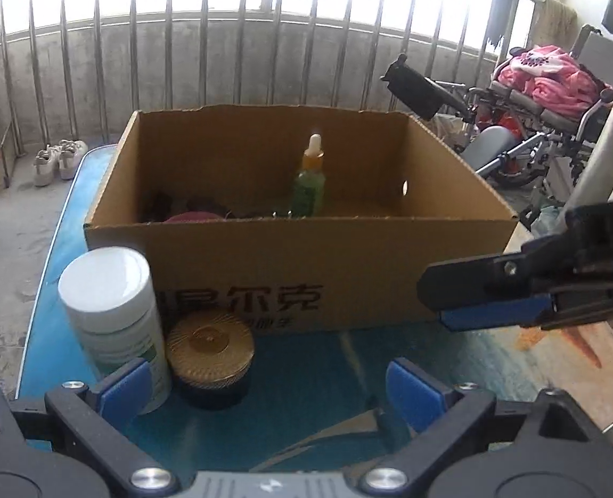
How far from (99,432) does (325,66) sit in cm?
179.3

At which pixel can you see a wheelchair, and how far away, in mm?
[531,120], 1210 mm

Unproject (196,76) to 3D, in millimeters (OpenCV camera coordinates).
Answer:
(-461, -751, 1560)

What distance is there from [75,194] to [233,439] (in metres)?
0.362

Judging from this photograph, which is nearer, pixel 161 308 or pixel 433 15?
pixel 161 308

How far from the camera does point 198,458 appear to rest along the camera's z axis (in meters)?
0.216

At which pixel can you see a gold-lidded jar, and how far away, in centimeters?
(212, 360), 22.7 centimeters

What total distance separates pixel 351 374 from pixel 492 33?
6.402ft

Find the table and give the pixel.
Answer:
(318, 386)

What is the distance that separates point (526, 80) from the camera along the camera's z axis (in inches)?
45.16

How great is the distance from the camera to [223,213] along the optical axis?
1.325 ft

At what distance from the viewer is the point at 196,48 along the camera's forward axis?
58.12 inches

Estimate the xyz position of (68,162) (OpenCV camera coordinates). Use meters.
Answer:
(-0.927, -0.357, 1.342)

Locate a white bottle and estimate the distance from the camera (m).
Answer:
[116, 318], 0.175 m

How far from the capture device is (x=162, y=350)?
21.5cm

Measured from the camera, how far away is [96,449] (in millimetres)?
62

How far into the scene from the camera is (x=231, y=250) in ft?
0.790

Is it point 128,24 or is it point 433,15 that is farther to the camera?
point 433,15

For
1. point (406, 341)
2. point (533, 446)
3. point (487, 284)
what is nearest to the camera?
point (533, 446)

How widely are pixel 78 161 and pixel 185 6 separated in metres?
0.771

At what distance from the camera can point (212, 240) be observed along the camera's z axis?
23.3cm
